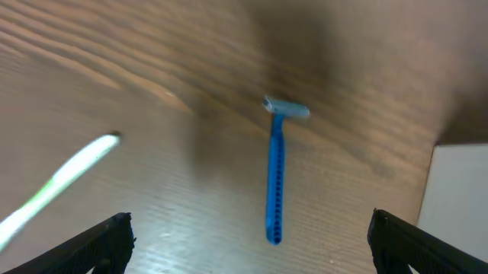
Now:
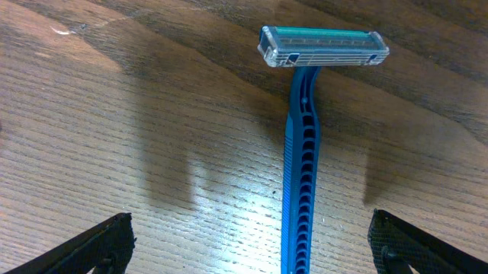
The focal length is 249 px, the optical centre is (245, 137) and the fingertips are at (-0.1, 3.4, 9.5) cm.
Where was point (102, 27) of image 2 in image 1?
[188, 93]
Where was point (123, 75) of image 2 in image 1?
[196, 117]
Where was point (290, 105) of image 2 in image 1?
[272, 132]
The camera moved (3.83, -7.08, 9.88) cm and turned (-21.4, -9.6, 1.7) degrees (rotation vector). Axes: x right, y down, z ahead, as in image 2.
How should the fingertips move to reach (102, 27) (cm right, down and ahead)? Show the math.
In image 1: (188, 93)
Lens distortion: small
With the camera's turn undone = (188, 93) rotated by (21.4, 9.6, -1.7) degrees = (223, -11)
Shift in x = 223 - 102 = 121 px
Pixels from centre = 223 - 245 = -22 px
Depth = (focal length * move right - pixels from centre * move ahead) / shift = (249 * 3.83 - (-22) * 9.88) / 121 = (953.67 - (-217.36)) / 121 = 1171.03 / 121 = 9.7 cm
Right of the camera: about -5.7 cm
Down from the camera: about -4.4 cm
From the fingertips = (right, down, depth) - fingertips = (-5.7, -4.4, 9.7) - (-0.1, 3.4, 9.5) = (-5.6, -7.8, 0.2) cm
Between the fingers? no
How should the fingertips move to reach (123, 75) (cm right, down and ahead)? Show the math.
In image 1: (196, 117)
Lens distortion: small
With the camera's turn undone = (196, 117) rotated by (21.4, 9.6, -1.7) degrees = (234, 18)
Shift in x = 234 - 123 = 111 px
Pixels from centre = 234 - 245 = -11 px
Depth = (focal length * move right - pixels from centre * move ahead) / shift = (249 * 3.83 - (-11) * 9.88) / 111 = (953.67 - (-108.68)) / 111 = 1062.35 / 111 = 9.6 cm
Right of the camera = (x - centre x) * depth / focal length = (123 - 245) * 9.6 / 249 = -4.7 cm
Down from the camera = (y - centre y) * depth / focal length = (75 - 137) * 9.6 / 249 = -2.4 cm
From the fingertips = (right, down, depth) - fingertips = (-4.7, -2.4, 9.6) - (-0.1, 3.4, 9.5) = (-4.6, -5.8, 0.1) cm
Between the fingers? no
